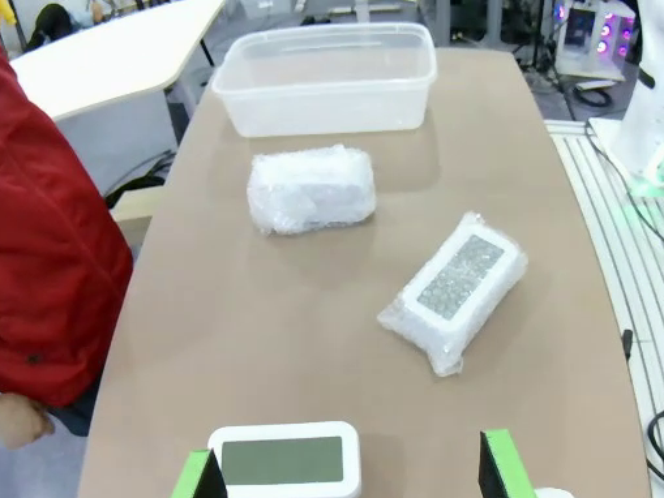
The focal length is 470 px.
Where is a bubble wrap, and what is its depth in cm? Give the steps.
Location: (301, 190)
Edges: (248, 198), (373, 182)
Apparent size = sqrt((373 - 248)^2 + (198 - 182)^2) = 126 px
Actual size: about 15.0 cm
Distance from the camera = focal length * actual size / apparent size = 470 * 15.0 / 126 = 56.0 cm
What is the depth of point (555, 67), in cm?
205.9
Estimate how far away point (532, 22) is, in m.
2.03
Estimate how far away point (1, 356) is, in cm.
55.0
